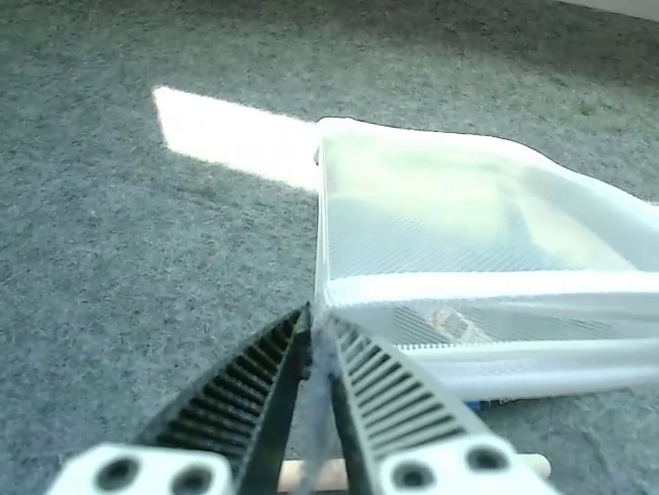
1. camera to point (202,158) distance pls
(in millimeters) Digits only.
302
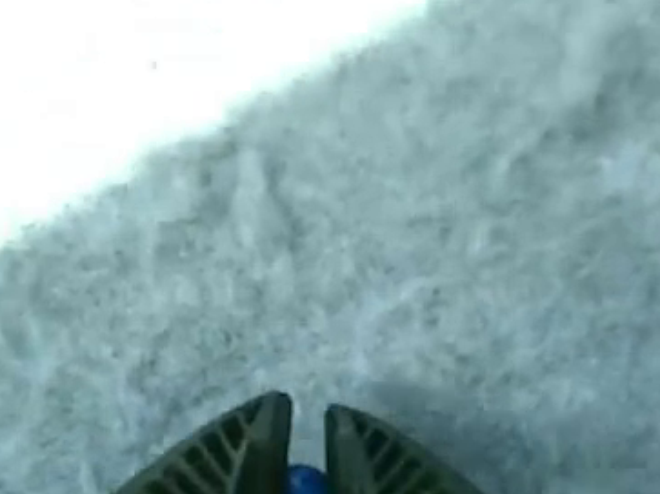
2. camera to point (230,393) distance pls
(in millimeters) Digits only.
145
